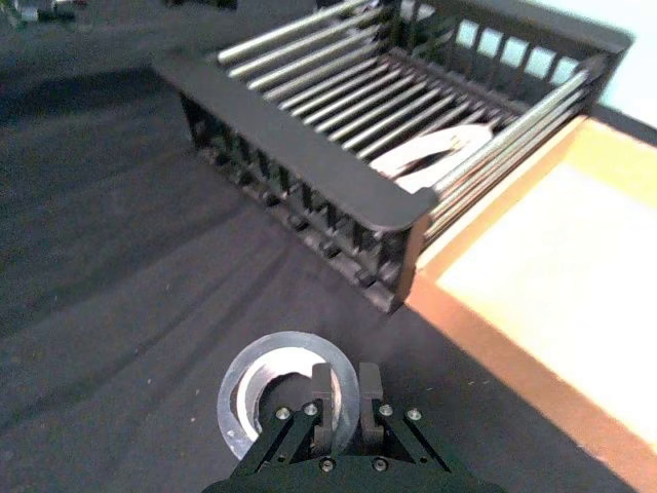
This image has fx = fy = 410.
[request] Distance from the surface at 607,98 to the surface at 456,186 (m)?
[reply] 0.286 meters
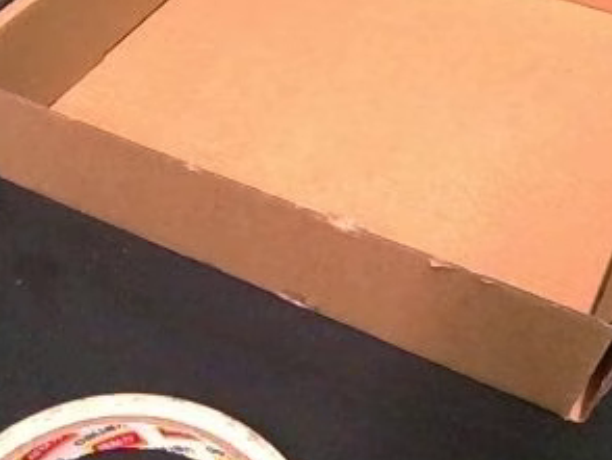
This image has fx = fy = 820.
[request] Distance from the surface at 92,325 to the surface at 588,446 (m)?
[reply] 0.132 meters
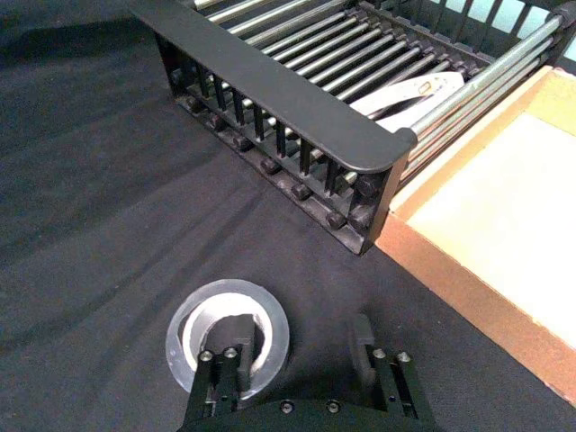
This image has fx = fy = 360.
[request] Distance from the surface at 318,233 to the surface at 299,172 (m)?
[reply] 0.042 meters
